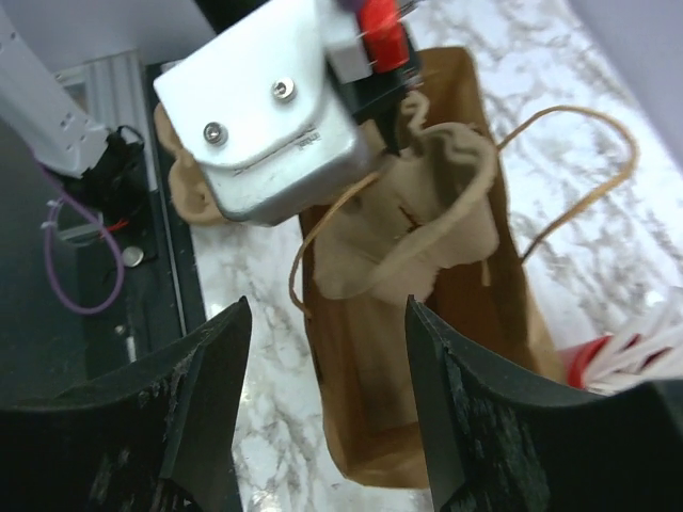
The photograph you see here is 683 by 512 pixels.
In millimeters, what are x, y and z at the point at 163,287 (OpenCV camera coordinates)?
(-246, 40, 570)

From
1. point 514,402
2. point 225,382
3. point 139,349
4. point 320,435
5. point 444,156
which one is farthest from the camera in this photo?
point 139,349

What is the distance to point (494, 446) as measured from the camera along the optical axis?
0.060 metres

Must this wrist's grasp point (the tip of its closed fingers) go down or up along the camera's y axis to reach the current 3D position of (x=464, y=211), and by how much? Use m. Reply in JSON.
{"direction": "up", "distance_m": 0.039}

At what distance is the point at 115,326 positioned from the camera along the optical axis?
0.548 meters

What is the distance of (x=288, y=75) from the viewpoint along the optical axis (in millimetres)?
99

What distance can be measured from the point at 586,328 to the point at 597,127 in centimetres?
31.8

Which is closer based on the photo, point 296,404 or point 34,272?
point 296,404

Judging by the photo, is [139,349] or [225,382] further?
[139,349]

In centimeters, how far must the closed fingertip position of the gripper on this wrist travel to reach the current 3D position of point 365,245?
9.4

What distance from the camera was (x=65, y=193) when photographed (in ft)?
1.647

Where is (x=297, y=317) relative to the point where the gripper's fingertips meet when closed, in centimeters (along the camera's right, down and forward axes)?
(-5.6, 5.8, 40.1)

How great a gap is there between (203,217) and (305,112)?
469mm

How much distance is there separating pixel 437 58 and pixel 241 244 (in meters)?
0.377

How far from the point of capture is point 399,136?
25.4cm

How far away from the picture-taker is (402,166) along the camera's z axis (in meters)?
0.246

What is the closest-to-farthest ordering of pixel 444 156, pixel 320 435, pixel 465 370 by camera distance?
pixel 465 370
pixel 444 156
pixel 320 435

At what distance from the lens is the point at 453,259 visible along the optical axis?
0.199m

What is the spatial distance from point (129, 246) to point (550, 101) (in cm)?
67.1

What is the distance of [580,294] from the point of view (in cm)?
55.0

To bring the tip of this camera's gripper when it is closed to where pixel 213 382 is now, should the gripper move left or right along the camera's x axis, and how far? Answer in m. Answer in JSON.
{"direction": "left", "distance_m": 0.026}

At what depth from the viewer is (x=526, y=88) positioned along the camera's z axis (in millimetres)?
666

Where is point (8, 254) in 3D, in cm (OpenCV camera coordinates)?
(-47.7, -0.5, 58.7)

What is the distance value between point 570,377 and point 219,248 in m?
0.452

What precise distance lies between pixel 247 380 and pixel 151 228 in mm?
257

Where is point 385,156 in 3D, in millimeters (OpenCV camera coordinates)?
(25, -61, 251)

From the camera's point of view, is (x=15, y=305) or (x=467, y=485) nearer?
(x=467, y=485)
